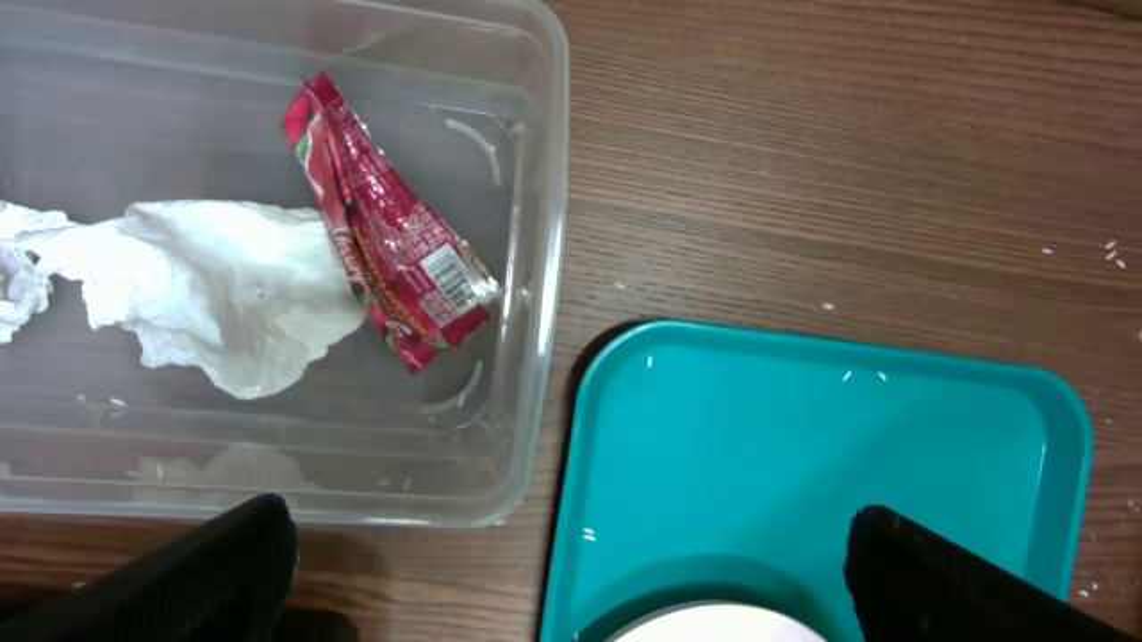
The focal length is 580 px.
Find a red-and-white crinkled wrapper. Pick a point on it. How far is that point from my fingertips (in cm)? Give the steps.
Where the fingertips would meet: pixel (567, 527), depth ≈ 9.5 cm
Red-and-white crinkled wrapper: pixel (425, 288), depth ≈ 27.9 cm
Forward = object depth - fingertip depth = 27.9 - 9.5 = 18.4 cm
Right of the fingertips ≈ -7.0 cm
Down from the fingertips ≈ -5.0 cm
Distance = √(forward² + right² + down²) = √(18.4² + (-7.0)² + (-5.0)²) = 20.3 cm
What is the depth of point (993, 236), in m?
0.336
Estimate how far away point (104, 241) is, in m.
0.241
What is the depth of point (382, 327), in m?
0.268
